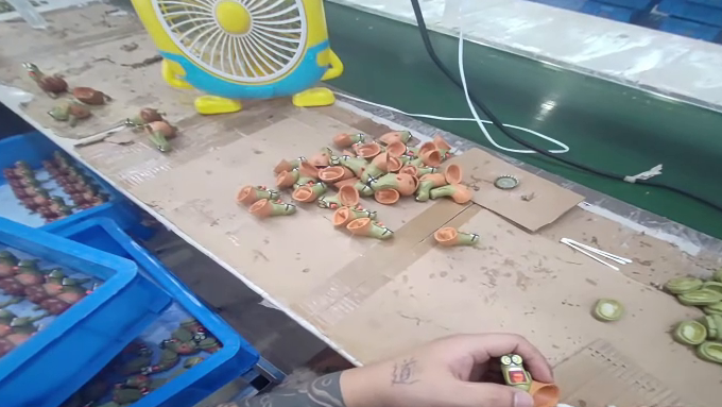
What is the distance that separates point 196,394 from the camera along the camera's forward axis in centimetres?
41.9

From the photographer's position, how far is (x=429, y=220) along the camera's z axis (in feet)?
1.386

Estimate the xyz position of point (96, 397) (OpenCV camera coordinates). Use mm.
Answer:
(-408, 385, 452)

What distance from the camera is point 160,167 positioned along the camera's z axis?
53.9 cm

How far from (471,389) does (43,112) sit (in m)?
0.845

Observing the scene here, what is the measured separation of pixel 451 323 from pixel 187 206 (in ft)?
1.253

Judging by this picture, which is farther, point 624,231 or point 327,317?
point 624,231

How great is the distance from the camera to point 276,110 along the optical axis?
25.78 inches

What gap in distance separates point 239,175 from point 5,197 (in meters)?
0.720

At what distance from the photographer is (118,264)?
1.321 ft

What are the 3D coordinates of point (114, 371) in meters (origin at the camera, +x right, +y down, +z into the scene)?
(-0.391, 0.344, 0.477)

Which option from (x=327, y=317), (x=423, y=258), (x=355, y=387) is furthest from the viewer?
(x=423, y=258)

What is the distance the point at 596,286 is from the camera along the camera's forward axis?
329 mm

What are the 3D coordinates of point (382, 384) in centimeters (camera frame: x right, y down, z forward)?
(1.4, 16.9, 20.3)

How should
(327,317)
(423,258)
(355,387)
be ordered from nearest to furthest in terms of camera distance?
(355,387) < (327,317) < (423,258)

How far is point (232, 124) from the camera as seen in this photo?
627 mm

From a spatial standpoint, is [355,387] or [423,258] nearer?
[355,387]

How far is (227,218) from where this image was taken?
0.443 metres

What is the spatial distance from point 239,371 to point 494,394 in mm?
436

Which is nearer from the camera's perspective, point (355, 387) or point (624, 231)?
point (355, 387)

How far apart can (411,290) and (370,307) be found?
0.051 m

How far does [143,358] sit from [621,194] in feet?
2.608

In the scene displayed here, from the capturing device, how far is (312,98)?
2.174 feet
